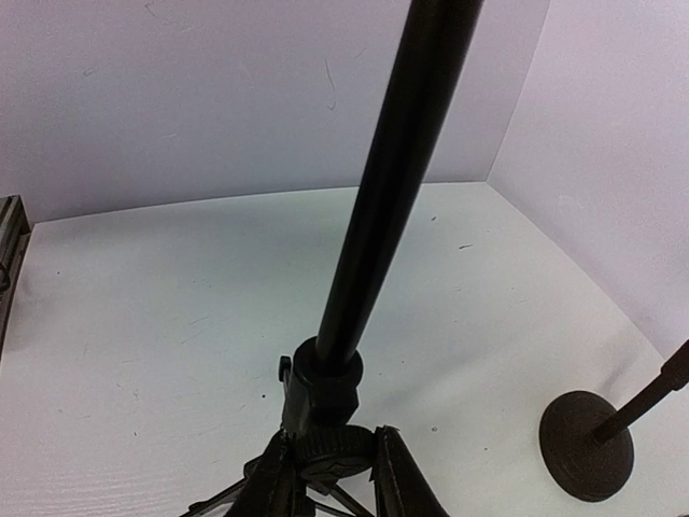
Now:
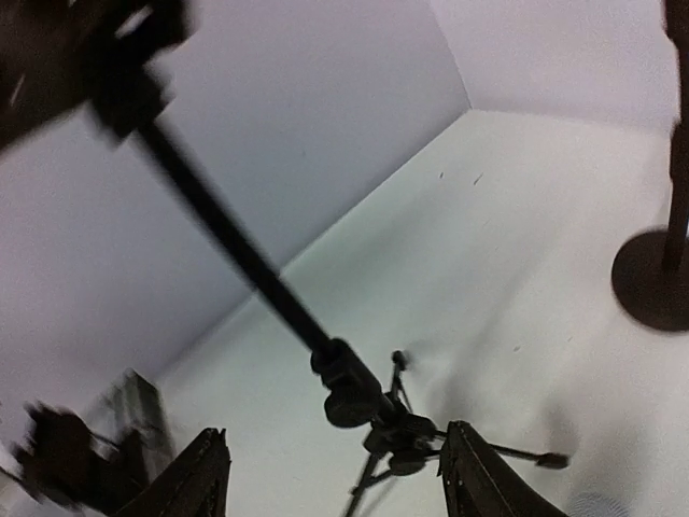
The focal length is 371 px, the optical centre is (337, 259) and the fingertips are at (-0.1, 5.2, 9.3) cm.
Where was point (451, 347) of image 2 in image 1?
[370, 389]
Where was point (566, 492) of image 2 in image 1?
out of view
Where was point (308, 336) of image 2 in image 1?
[338, 343]
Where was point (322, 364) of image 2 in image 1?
[317, 372]
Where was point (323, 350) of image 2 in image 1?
[335, 361]
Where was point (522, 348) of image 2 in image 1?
[440, 431]
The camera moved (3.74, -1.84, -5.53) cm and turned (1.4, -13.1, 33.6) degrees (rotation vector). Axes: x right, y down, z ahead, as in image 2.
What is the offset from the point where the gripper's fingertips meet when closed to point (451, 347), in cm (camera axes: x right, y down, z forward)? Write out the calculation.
Match in image 1: (370, 389)
Lens distortion: small
Corrected for the turn = (370, 389) rotated by (-1.4, 13.1, -33.6) degrees = (531, 340)
Disparity in x = 531 − 451 = 80 px
Pixels from centre = 531 − 337 = 194 px
Depth = (focal length × move right − pixels from centre × move ahead) / disparity = (371 × 3.74 − 194 × (-5.53)) / 80 = (1387.54 − (-1072.82)) / 80 = 2460.36 / 80 = 30.8 cm
Right of the camera ≈ 10.0 cm
Down from the camera ≈ 7.7 cm
From the fingertips = (right, down, depth) − fingertips = (10.0, 7.7, 30.8) − (-0.1, 5.2, 9.3) = (10.1, 2.5, 21.5) cm
Would closing now pinch that exact spot? no
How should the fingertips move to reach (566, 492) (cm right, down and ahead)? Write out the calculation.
Match in image 1: out of view, so can't triangulate
Depth by eye ≈ 18.3 cm
Right of the camera ≈ 15.6 cm
Down from the camera ≈ 15.8 cm
From the fingertips = (right, down, depth) − fingertips = (15.6, 15.8, 18.3) − (-0.1, 5.2, 9.3) = (15.7, 10.6, 9.0) cm
Would closing now pinch that exact spot? no
